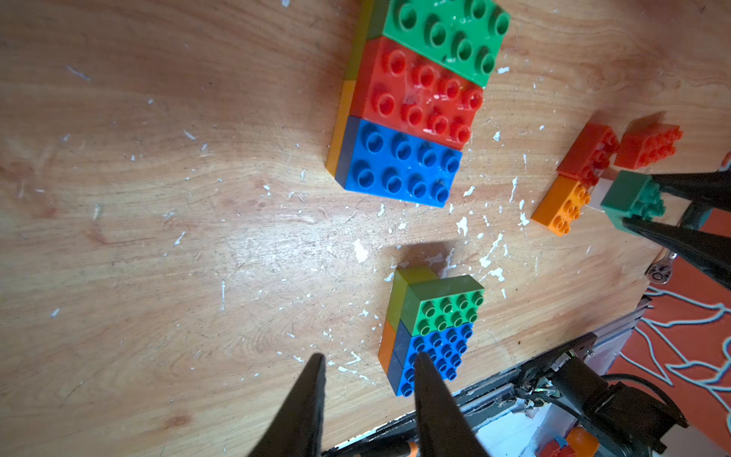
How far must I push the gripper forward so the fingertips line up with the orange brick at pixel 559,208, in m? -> 0.161 meters
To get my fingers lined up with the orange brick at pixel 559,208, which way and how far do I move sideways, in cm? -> Right: 18.2 centimeters
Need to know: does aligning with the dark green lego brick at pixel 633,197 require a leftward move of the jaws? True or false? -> False
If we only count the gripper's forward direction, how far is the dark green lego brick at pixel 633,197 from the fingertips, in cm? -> 13.4 centimeters
